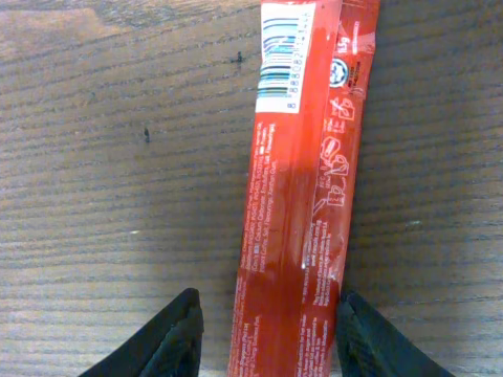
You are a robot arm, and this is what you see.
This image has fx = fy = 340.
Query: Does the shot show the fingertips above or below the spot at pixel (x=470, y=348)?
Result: above
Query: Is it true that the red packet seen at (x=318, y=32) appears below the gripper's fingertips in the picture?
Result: no
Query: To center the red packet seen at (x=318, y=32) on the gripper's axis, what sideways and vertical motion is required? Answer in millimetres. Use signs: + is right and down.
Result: (15, -70)
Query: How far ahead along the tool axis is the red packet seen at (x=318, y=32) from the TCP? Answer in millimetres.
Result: 27
